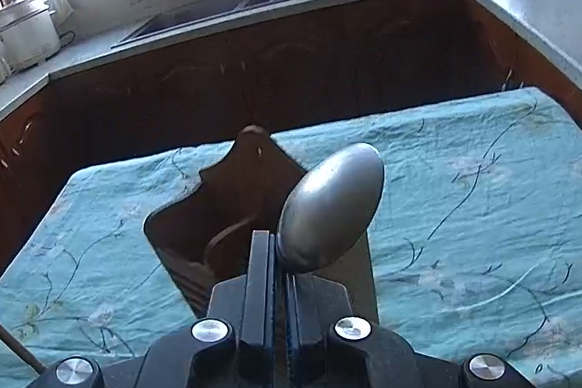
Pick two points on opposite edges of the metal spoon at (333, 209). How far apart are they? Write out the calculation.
Physical size ≈ 2.1 cm
Endpoints: (297, 183), (365, 233)
Apparent size = √((365 - 297)² + (233 - 183)²) = 84 px
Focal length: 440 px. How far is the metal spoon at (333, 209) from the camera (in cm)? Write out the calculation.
Depth = focal length × physical size / apparent size = 440 × 2.1 / 84 = 11.0 cm
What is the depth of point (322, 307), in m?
0.089
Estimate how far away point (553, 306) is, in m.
0.277
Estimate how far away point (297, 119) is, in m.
1.428
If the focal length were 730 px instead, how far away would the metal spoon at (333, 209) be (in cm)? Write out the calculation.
Depth = focal length × physical size / apparent size = 730 × 2.1 / 84 = 18.2 cm
